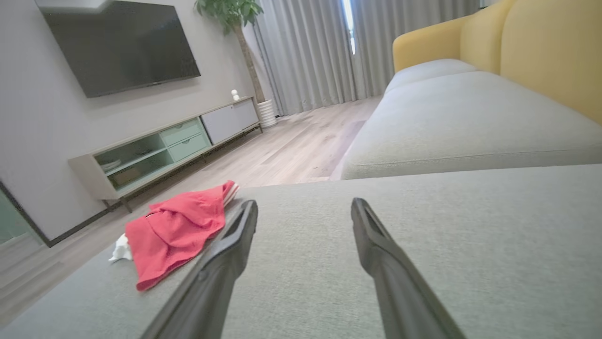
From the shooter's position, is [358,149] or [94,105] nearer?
[358,149]

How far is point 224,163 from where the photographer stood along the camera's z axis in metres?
2.232

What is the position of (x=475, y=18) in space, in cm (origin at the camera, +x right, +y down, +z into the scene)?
(118.5, -115.1, 151.0)

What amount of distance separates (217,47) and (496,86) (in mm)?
3069

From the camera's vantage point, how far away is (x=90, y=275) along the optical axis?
386 millimetres

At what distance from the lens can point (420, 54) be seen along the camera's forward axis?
7.233 feet

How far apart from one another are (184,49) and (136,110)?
2.903 ft

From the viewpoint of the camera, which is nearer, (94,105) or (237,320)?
(237,320)

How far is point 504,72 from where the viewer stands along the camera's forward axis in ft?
3.543

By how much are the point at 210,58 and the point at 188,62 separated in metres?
0.423

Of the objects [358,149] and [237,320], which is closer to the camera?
[237,320]

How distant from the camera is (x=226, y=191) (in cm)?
45.3

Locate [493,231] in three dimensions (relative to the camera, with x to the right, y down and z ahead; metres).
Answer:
(0.197, 0.045, 0.233)

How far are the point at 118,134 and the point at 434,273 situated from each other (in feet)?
8.069

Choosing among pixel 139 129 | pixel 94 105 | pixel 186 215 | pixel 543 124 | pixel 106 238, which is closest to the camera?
pixel 186 215

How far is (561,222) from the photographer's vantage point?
225mm

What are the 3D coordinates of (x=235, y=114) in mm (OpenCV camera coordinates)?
(-755, -842, 2658)

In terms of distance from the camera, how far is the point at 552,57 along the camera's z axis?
65.0cm

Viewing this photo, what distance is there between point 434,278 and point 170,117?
8.862 ft

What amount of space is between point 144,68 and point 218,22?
55.16 inches

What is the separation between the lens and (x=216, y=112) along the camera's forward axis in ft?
7.941

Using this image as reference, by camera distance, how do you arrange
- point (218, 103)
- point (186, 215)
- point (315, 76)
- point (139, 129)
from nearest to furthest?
point (186, 215) → point (139, 129) → point (218, 103) → point (315, 76)

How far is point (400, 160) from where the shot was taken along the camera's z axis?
53.9 centimetres
